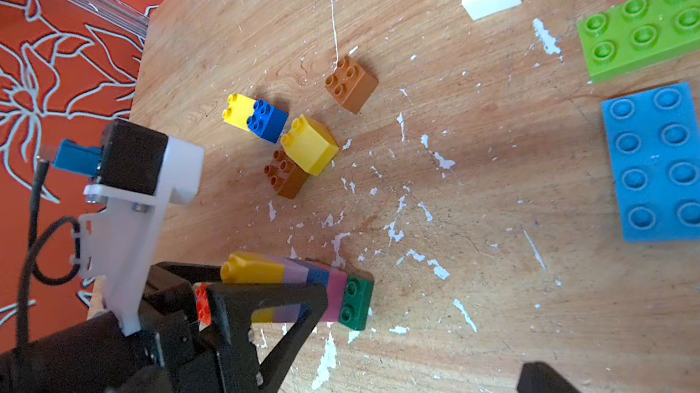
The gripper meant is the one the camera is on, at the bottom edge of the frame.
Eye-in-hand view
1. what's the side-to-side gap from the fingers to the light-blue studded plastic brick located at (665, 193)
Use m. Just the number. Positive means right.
0.137
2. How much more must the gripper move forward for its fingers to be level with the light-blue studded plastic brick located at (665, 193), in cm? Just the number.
7.6
